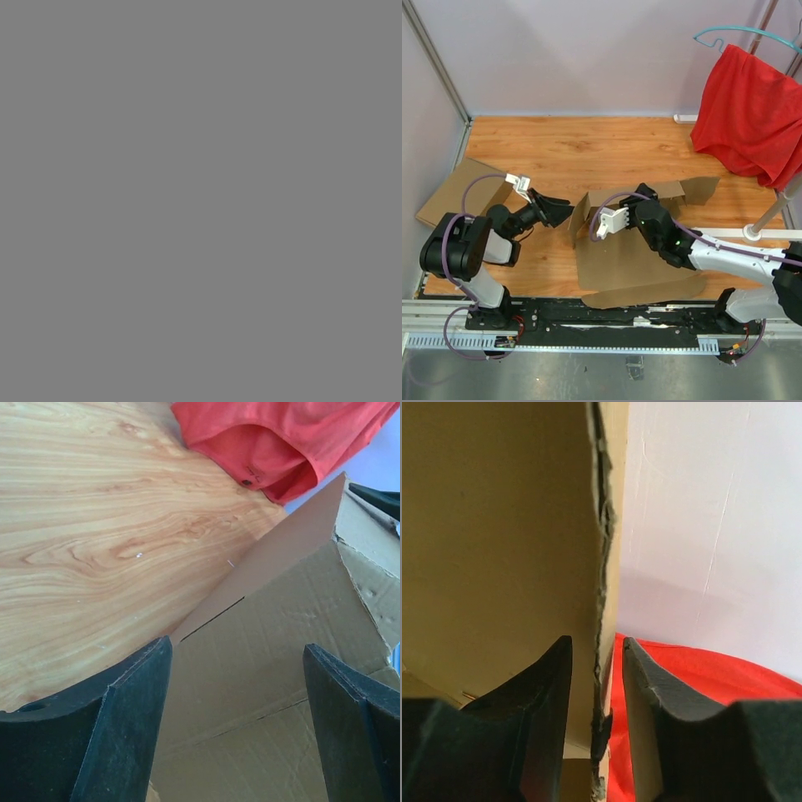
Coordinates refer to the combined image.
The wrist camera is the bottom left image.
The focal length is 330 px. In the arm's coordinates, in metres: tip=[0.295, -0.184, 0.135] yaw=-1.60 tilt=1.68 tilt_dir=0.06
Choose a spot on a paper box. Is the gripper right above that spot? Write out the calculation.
Paper box: pixel (299, 593)
Where the gripper would land: (114, 740)
Offset right in the image ≈ 0.014 m
Offset up in the image ≈ 0.021 m
Image right, in the arm's axes = (cos(yaw), sin(yaw)) = (cos(-1.60), sin(-1.60)) = (-0.029, -1.000)
Image up, in the arm's axes = (-sin(yaw), cos(yaw)) = (1.000, -0.029)
Move = offset right × image right + offset up × image up = 0.014 × (-0.029, -1.000) + 0.021 × (1.000, -0.029) = (0.021, -0.015) m
Target = tip + move = (0.295, -0.184) + (0.021, -0.015) = (0.316, -0.199) m
Distance to move = √(0.021² + (-0.015)²) = 0.026 m
Lined up (within 0.02 m)? 0.026 ≥ 0.02, so no
